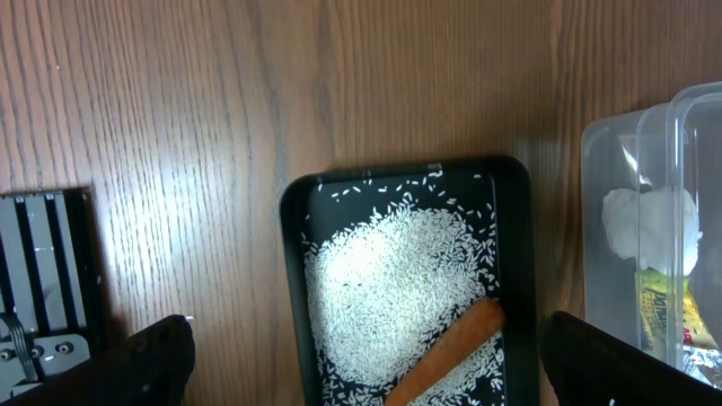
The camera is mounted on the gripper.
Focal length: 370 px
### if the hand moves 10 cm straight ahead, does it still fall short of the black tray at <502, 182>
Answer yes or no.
yes

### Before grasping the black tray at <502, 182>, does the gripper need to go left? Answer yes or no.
no

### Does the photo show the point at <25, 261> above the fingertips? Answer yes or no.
yes

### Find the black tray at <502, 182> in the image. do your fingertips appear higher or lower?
lower

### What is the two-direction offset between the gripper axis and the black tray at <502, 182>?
11.5 cm right / 4.5 cm down

